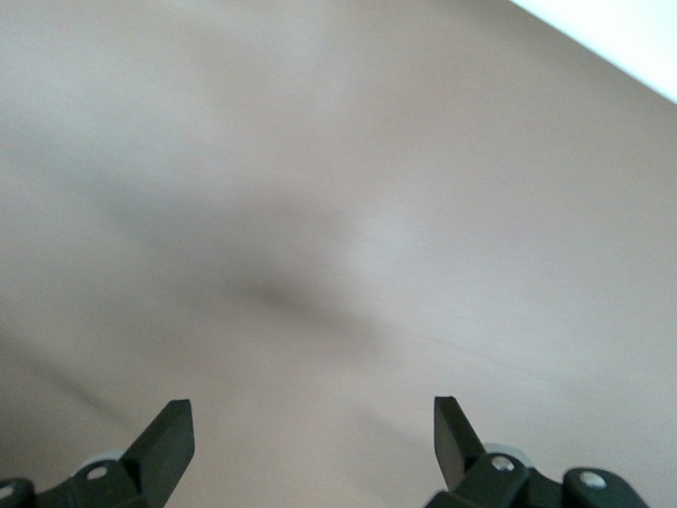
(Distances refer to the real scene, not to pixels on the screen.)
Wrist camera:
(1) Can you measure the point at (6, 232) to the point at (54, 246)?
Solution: 3.4 cm
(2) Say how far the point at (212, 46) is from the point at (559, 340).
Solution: 31.6 cm
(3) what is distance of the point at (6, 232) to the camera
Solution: 27.9 cm
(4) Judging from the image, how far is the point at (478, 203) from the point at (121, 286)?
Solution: 25.3 cm
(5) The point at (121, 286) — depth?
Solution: 28.0 cm
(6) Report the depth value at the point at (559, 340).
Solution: 28.4 cm
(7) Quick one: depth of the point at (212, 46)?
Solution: 28.1 cm
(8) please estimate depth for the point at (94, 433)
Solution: 27.8 cm
